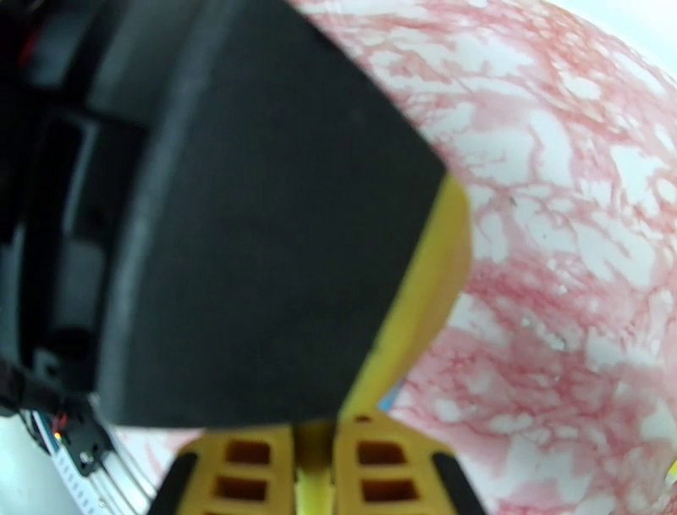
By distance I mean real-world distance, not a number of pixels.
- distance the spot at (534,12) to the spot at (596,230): 30cm
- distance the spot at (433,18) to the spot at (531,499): 46cm
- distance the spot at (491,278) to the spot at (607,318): 10cm
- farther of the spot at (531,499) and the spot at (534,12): the spot at (534,12)
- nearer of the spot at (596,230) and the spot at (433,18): the spot at (596,230)
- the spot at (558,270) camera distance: 20cm
